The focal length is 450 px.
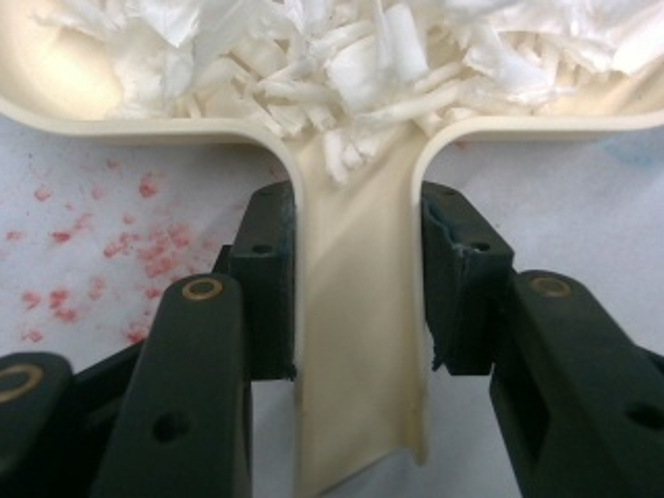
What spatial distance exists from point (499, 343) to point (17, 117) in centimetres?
10.2

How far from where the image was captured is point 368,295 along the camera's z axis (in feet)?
0.339

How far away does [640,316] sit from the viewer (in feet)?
0.366

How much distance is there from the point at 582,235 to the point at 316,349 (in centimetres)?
7.1

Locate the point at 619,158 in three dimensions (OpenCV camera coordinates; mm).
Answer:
(72, -23, 112)

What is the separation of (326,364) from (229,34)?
0.076 m

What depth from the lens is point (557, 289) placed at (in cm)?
7.3

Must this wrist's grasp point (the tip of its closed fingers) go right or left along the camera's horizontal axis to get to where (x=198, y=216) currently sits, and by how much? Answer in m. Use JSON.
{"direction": "left", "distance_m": 0.037}

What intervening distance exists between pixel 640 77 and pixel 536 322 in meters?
0.076

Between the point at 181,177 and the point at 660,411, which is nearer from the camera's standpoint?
the point at 660,411

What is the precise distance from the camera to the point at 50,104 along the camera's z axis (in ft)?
0.328

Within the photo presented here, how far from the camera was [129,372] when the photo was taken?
2.68 inches

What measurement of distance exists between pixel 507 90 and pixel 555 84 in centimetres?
1.3

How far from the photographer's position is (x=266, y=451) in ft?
0.361

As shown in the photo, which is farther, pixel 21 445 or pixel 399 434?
pixel 399 434

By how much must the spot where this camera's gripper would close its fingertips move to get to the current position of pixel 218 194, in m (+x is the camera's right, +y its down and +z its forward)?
(-0.032, -0.009, 0.004)

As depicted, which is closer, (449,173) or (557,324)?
(557,324)

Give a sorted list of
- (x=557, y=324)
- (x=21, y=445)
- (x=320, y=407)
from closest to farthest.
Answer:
1. (x=21, y=445)
2. (x=557, y=324)
3. (x=320, y=407)

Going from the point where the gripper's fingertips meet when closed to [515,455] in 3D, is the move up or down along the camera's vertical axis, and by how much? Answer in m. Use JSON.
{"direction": "down", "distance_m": 0.038}

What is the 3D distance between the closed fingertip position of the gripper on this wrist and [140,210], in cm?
5.2

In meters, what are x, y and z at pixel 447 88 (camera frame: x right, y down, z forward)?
(0.025, -0.036, 0.100)

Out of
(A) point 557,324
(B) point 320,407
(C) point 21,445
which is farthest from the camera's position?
(B) point 320,407

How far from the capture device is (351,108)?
0.099 m

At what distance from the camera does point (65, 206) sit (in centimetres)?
11.2

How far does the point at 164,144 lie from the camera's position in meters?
0.110

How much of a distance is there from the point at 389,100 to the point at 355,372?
61mm

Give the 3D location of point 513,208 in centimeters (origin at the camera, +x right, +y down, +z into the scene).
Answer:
(4.5, -1.0, 11.2)
